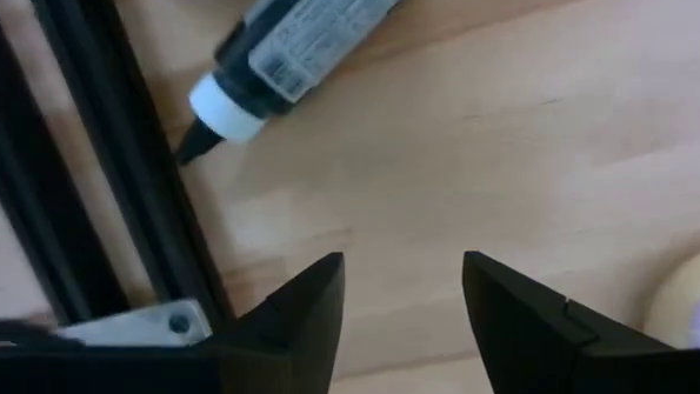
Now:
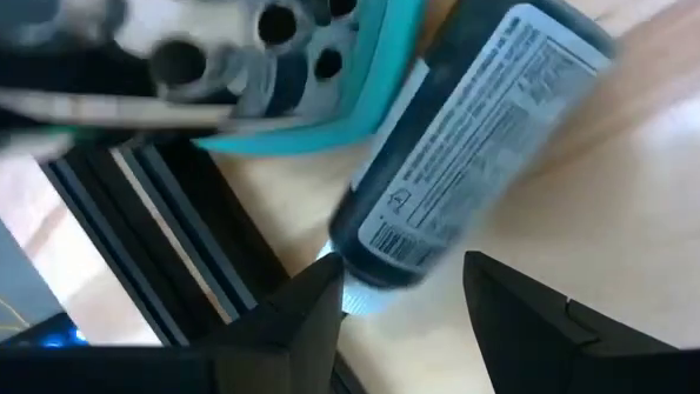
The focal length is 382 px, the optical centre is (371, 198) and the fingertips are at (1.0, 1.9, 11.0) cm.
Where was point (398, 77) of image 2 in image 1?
out of view
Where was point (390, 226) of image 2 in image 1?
[276, 53]
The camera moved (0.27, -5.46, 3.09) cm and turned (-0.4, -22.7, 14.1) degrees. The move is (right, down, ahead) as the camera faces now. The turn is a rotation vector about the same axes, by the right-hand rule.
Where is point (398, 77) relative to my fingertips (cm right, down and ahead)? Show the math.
Match in image 1: out of view, so can't triangulate
Depth by eye ≈ 9.1 cm
Right of the camera = (x - centre x) * depth / focal length = (398 - 371) * 9.1 / 382 = 0.6 cm
Down from the camera = (y - centre y) * depth / focal length = (77 - 198) * 9.1 / 382 = -2.9 cm
From the fingertips = (right, down, depth) - fingertips = (0.6, -2.9, 9.1) - (1.0, 1.9, 11.0) = (-0.4, -4.8, -1.9) cm
Between the fingers? no
